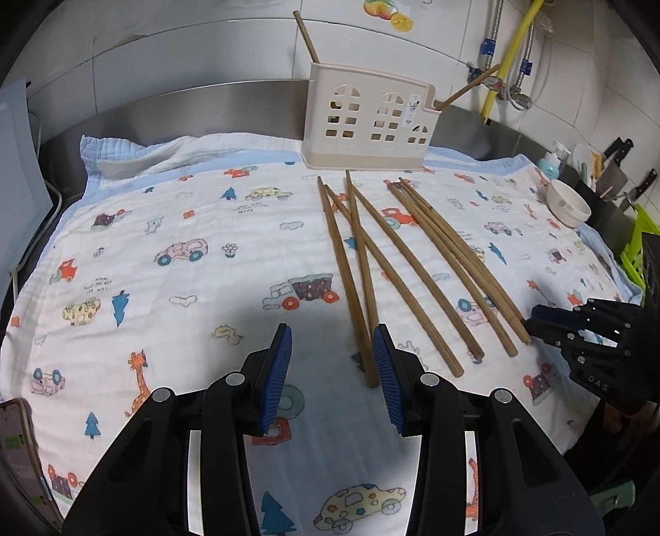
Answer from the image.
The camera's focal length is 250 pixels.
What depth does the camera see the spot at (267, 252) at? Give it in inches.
about 8.1 in
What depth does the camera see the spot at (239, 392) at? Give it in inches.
about 2.8 in
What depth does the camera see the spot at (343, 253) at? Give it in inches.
about 8.3 in
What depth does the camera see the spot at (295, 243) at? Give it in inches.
about 8.5 in
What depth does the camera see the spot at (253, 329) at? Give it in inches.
about 6.2 in
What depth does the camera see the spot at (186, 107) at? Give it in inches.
about 10.5 in
